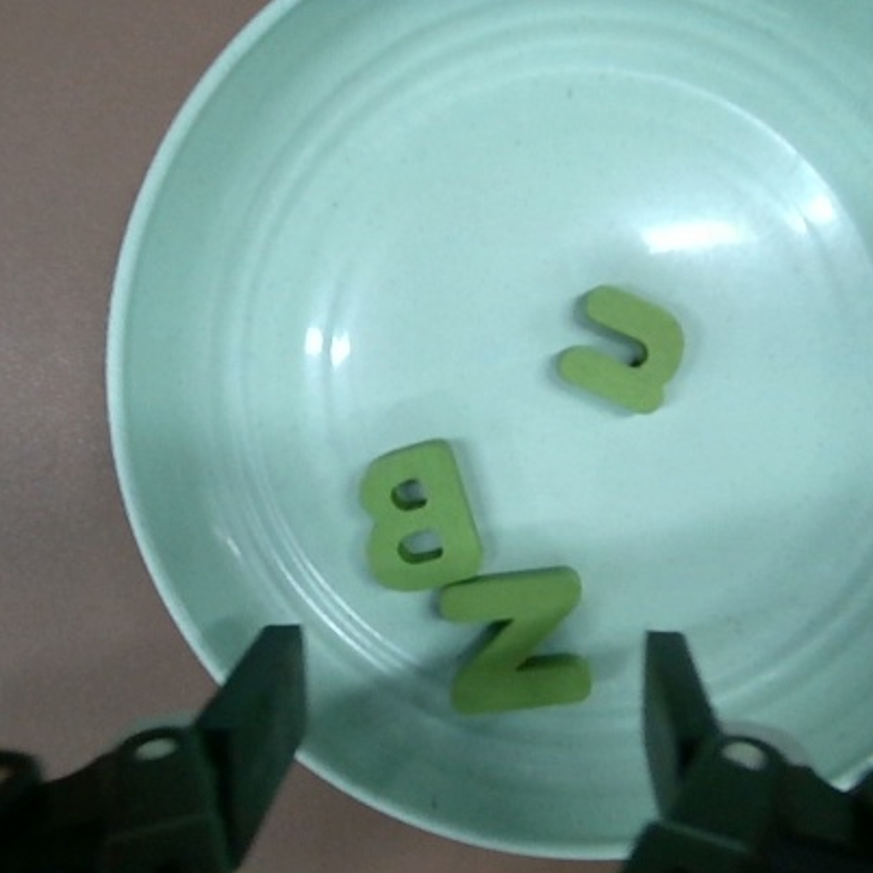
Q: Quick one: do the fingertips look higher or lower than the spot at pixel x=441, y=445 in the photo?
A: In the photo, the fingertips appear lower than the spot at pixel x=441, y=445.
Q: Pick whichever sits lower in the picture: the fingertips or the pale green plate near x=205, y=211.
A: In the picture, the fingertips appear lower than the pale green plate near x=205, y=211.
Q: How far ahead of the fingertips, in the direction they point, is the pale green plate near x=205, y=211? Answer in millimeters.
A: 16 mm along the approach axis.
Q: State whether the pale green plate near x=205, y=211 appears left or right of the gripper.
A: The pale green plate near x=205, y=211? left.
